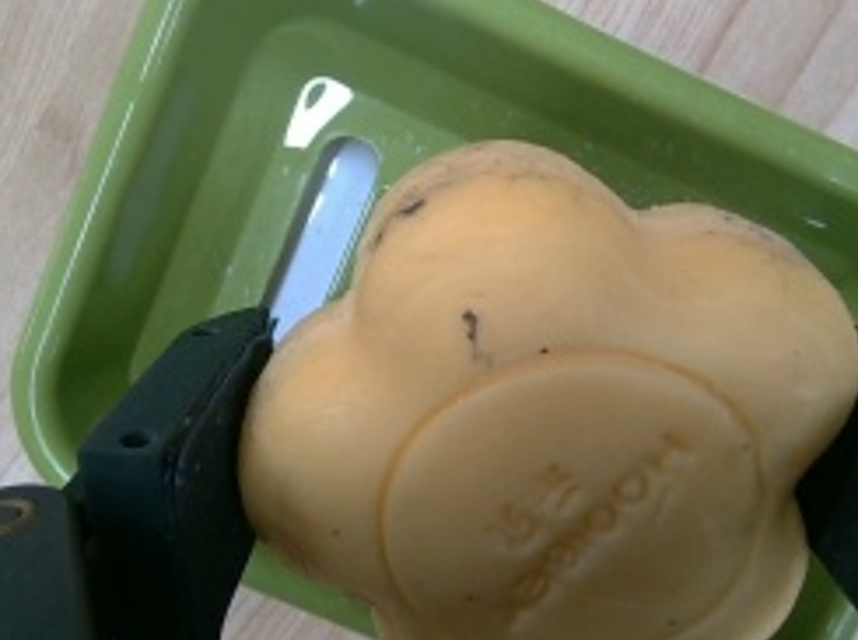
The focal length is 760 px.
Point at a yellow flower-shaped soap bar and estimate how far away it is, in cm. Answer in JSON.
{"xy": [548, 414], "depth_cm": 6.5}
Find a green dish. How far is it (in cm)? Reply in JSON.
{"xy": [411, 43], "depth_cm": 10.8}
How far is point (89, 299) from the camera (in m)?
0.098
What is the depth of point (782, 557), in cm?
8.1
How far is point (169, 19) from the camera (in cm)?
9.0
